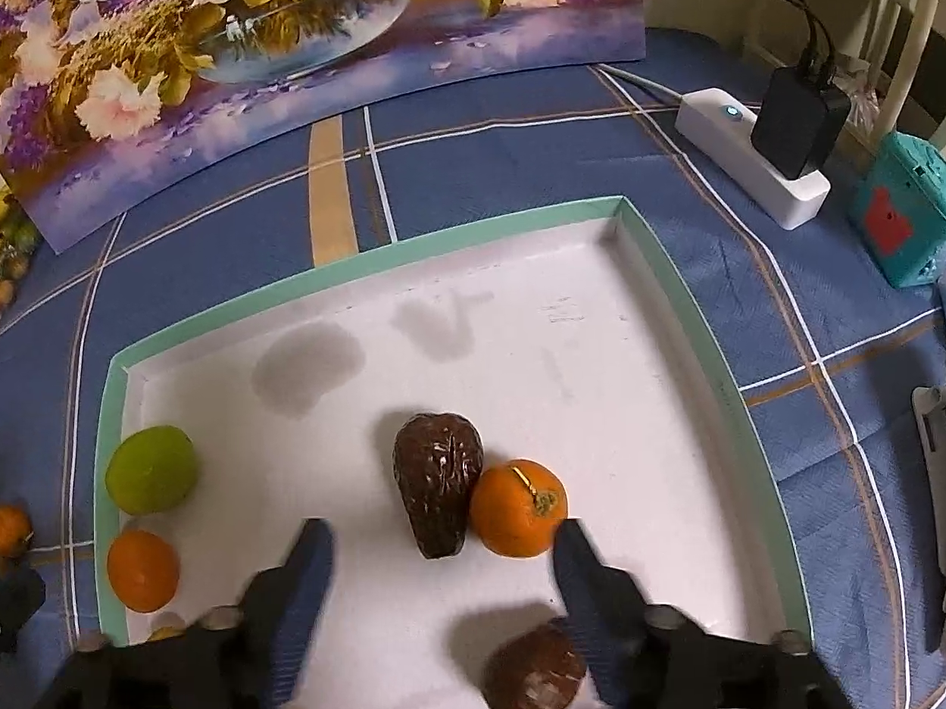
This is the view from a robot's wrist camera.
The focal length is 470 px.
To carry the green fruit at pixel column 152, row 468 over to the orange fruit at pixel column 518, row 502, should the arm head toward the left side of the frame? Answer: no
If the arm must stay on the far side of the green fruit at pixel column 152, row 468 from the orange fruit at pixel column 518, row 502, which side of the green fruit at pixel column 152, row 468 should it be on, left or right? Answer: left
